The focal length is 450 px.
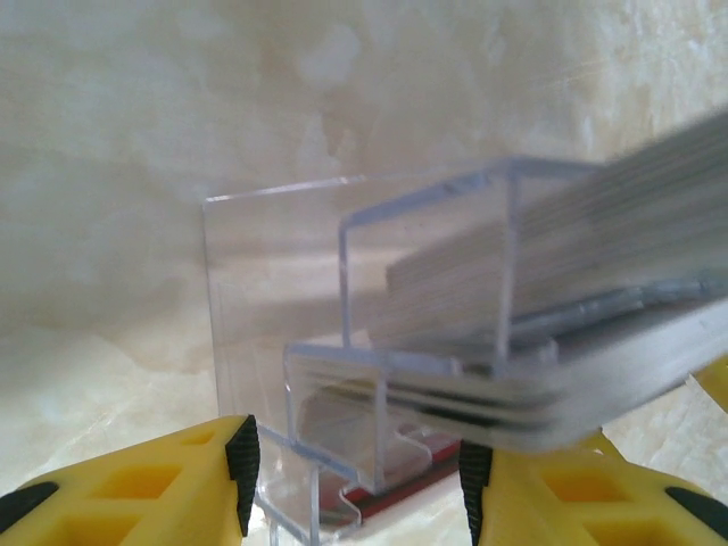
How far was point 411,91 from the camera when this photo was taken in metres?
0.161

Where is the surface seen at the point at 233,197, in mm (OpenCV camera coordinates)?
(-35, -23, 127)

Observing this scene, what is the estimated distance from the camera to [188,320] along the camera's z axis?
0.123m

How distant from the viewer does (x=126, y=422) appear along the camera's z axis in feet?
0.382

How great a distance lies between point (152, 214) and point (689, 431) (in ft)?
1.450

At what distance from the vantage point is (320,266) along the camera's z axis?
147mm

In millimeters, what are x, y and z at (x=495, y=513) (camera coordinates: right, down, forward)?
(23, 39, 73)

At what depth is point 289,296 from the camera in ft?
0.463

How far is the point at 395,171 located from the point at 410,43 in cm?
4.6

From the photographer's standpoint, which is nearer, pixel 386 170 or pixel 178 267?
pixel 178 267

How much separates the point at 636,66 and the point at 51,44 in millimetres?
289

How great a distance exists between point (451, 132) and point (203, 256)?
0.107 metres

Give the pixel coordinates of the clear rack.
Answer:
[262,307]

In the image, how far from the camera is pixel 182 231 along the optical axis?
0.120 metres

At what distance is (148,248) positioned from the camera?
0.116 m

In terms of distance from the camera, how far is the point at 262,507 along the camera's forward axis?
0.481ft

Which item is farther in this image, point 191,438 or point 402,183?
point 402,183

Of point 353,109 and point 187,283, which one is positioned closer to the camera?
point 187,283
